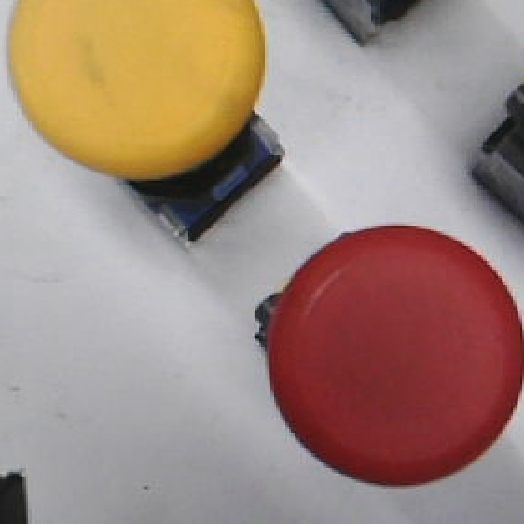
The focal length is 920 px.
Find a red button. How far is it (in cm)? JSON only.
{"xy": [392, 332], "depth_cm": 13.3}
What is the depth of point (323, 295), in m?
0.13
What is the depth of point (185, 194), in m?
0.17
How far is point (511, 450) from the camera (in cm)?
20.9
